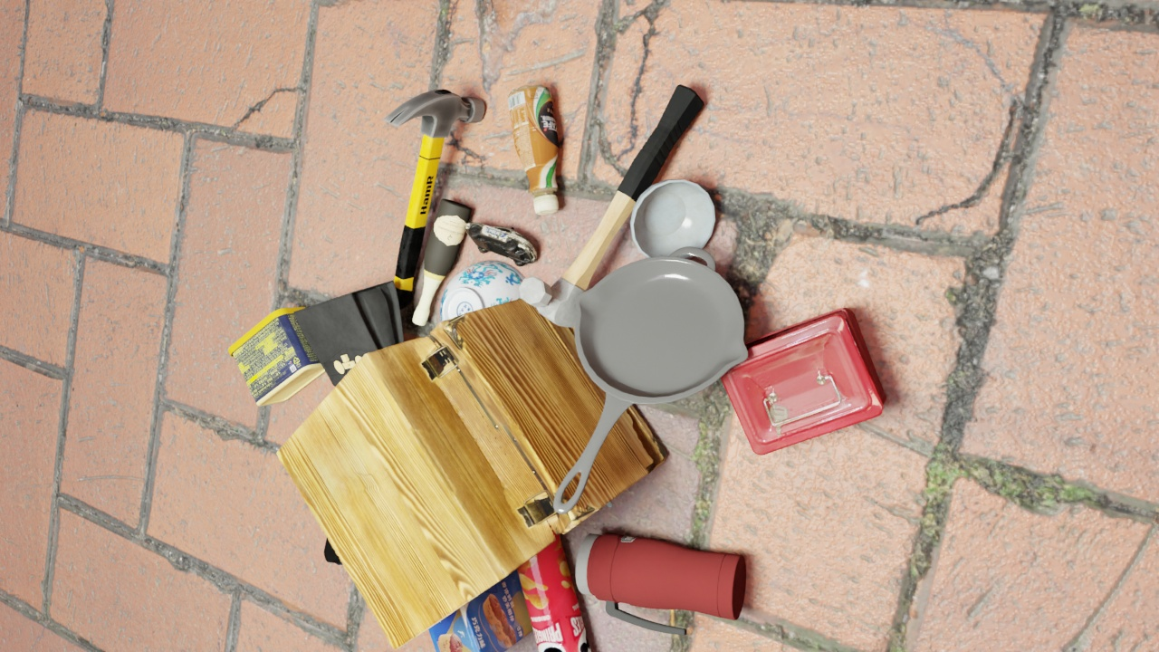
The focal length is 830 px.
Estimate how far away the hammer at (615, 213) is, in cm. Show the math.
Edge pixels: (702, 99), (536, 309)
Physical span across the line of sight ~ 33.2 cm
Span in the image = sqrt((702 - 536)**2 + (309 - 99)**2) = 268 px
Depth = focal length * physical span / span in the image = 830 * 33.2 / 268 = 102.8 cm
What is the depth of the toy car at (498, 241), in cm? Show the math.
Edge pixels: (466, 230), (538, 255)
Physical span across the line of sight ~ 10.4 cm
Span in the image = sqrt((538 - 466)**2 + (255 - 230)**2) = 76 px
Depth = focal length * physical span / span in the image = 830 * 10.4 / 76 = 113.6 cm
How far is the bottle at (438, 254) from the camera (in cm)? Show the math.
Edge pixels: (458, 202), (419, 326)
Physical span across the line of sight ~ 18.7 cm
Span in the image = sqrt((458 - 419)**2 + (326 - 202)**2) = 130 px
Depth = focal length * physical span / span in the image = 830 * 18.7 / 130 = 119.4 cm
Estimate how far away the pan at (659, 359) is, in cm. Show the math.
Edge pixels: (554, 498), (743, 335)
Physical span across the line of sight ~ 28.2 cm
Span in the image = sqrt((743 - 554)**2 + (498 - 335)**2) = 250 px
Depth = focal length * physical span / span in the image = 830 * 28.2 / 250 = 93.6 cm
